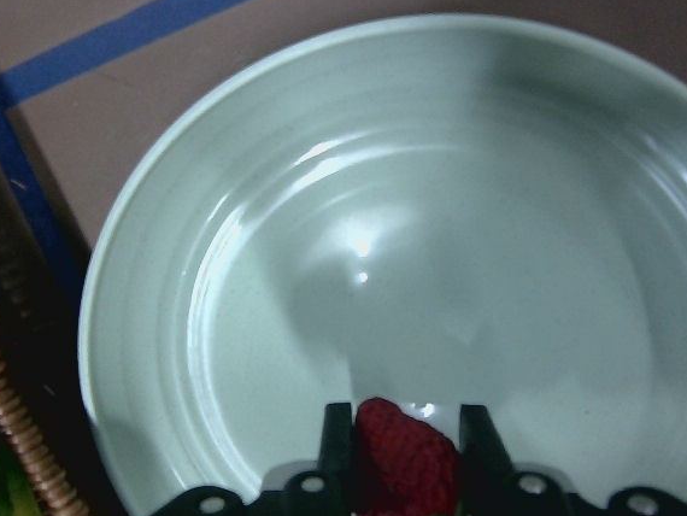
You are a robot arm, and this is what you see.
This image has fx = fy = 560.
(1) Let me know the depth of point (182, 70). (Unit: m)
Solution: Roughly 0.161 m.
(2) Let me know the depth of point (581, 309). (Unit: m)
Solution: Roughly 0.160 m.
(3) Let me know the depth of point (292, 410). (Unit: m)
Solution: Roughly 0.183 m.
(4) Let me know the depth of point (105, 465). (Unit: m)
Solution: Roughly 0.172 m.
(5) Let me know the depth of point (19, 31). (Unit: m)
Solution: Roughly 0.164 m.
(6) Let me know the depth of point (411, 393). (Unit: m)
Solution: Roughly 0.176 m.
